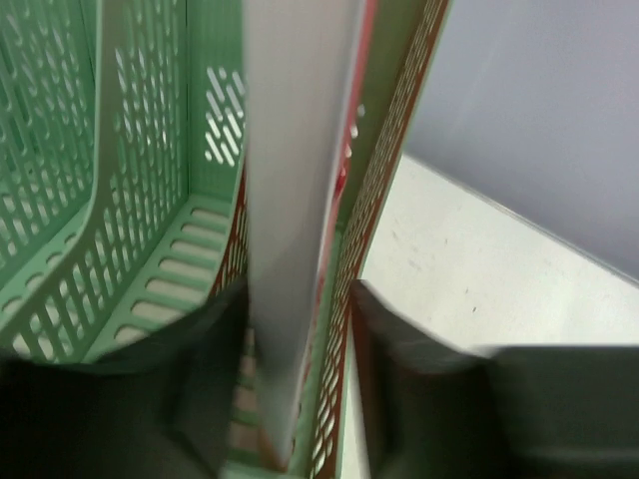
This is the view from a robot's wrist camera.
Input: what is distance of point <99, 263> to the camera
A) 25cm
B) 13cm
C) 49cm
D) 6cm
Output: A) 25cm
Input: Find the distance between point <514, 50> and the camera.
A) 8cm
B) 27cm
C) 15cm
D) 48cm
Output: D) 48cm
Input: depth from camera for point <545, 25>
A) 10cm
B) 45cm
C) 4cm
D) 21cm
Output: B) 45cm
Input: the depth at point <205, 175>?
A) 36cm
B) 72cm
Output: A) 36cm
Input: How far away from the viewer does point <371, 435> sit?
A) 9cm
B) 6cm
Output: A) 9cm
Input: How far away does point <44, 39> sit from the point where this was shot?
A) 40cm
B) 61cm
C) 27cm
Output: C) 27cm
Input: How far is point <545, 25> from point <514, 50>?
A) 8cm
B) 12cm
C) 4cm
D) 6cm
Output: C) 4cm
